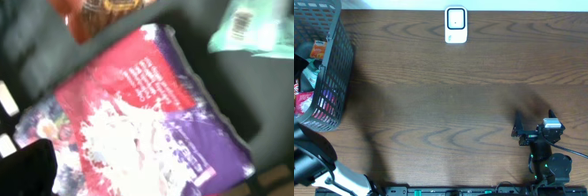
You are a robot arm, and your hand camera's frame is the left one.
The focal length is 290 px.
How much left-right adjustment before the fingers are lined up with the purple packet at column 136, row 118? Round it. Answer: Estimate: 3 centimeters to the left.
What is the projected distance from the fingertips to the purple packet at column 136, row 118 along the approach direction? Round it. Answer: Roughly 8 centimeters.
